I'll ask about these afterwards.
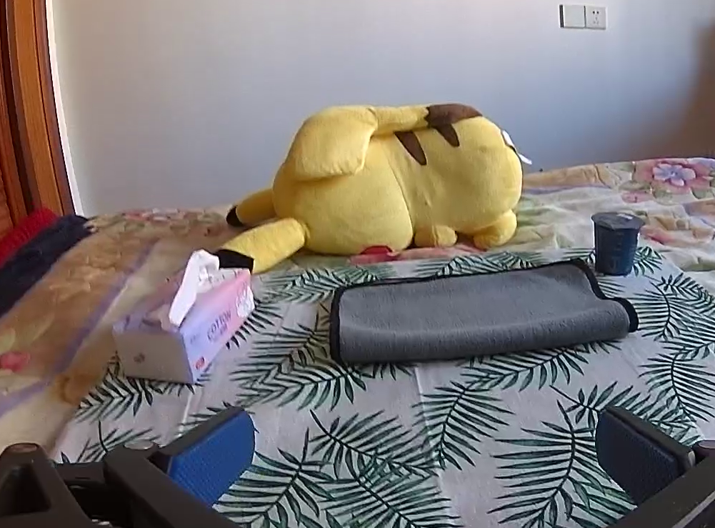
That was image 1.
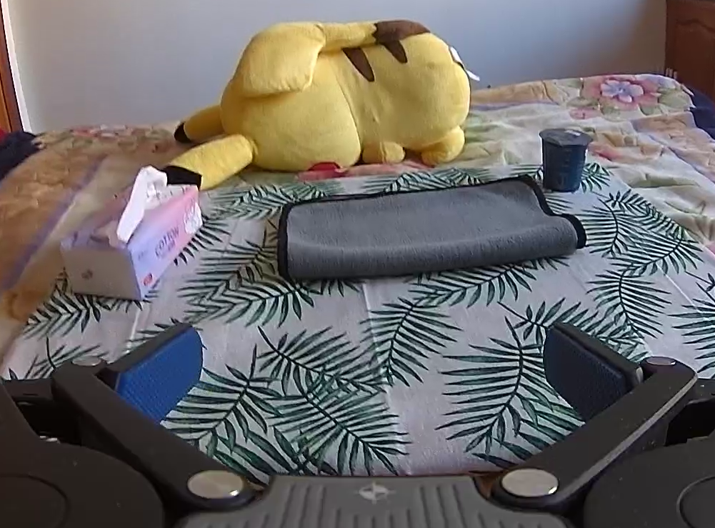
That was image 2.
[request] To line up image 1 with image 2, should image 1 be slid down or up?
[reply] up
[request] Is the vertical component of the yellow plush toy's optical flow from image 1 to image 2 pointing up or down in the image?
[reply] up
